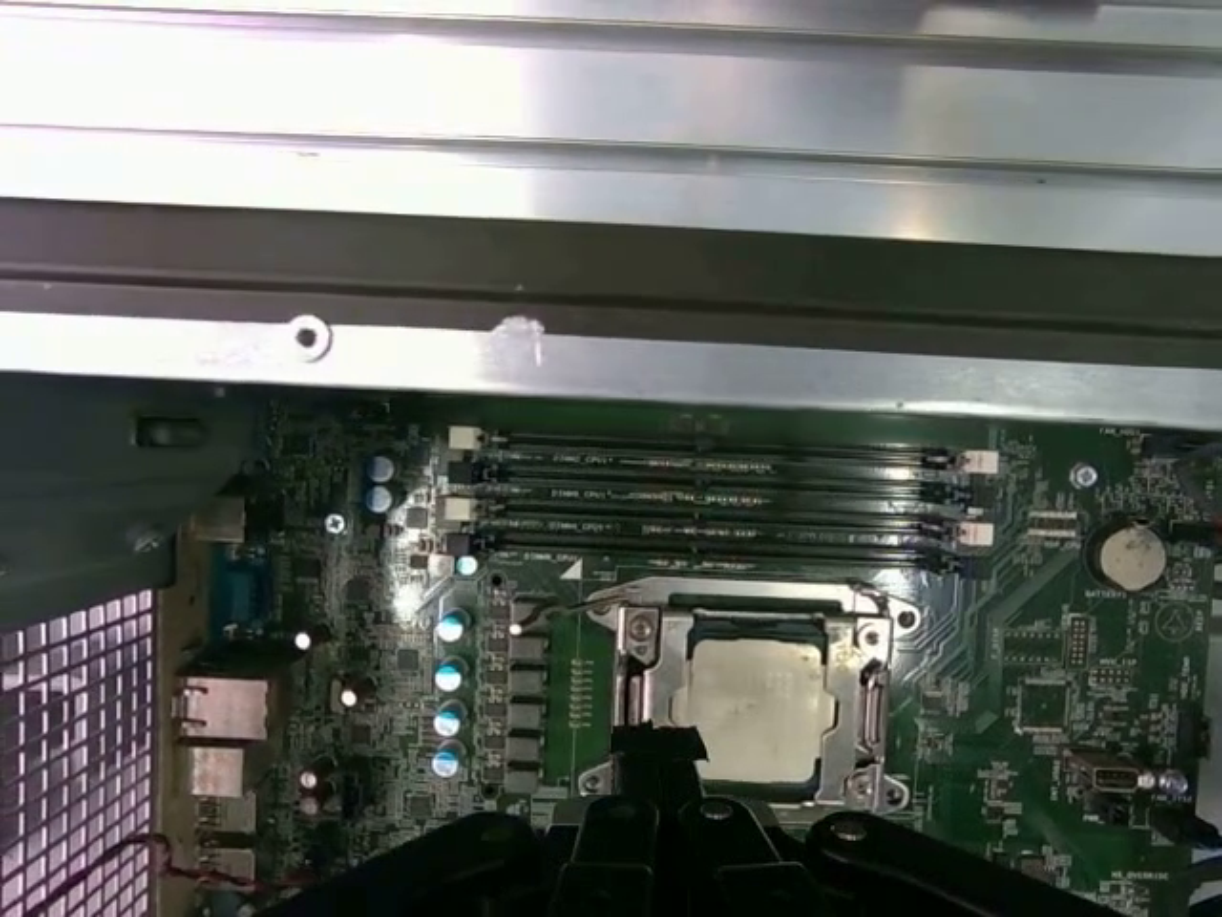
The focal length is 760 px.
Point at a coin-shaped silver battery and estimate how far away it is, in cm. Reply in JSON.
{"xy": [1125, 556], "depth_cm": 23.0}
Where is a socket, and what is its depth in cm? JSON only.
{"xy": [755, 698], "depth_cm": 23.0}
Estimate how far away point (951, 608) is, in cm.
23.7
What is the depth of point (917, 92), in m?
0.256
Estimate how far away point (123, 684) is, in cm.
18.8
